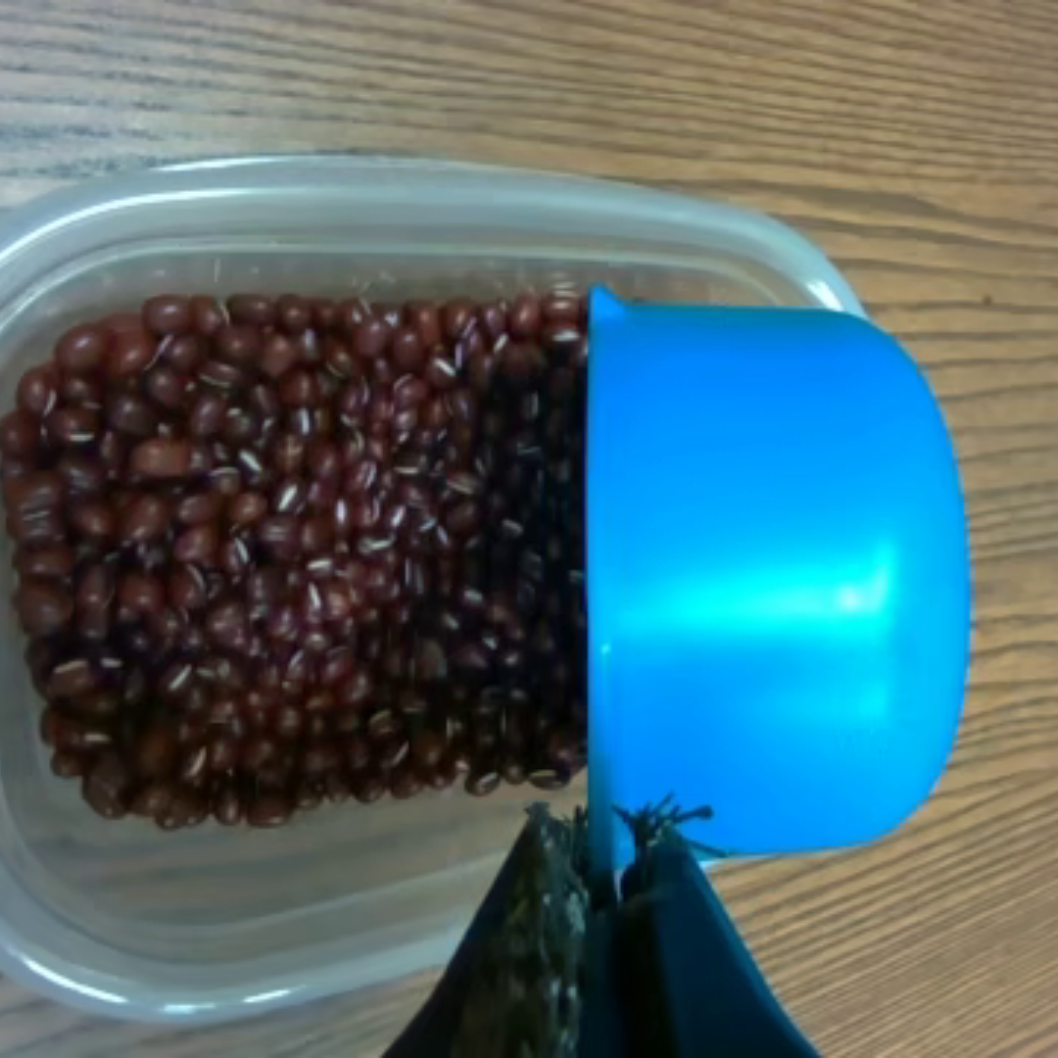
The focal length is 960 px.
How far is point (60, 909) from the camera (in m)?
0.120
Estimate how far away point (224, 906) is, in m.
0.196
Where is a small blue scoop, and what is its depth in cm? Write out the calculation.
Pixel: (774, 559)
Edges: (586, 573), (968, 573)
Size in the image = 968 - 586 = 382 px
Real size ~ 4.7 cm
Depth = focal length * real size / size in the image = 960 * 4.7 / 382 = 11.8 cm
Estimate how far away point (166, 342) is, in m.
0.148
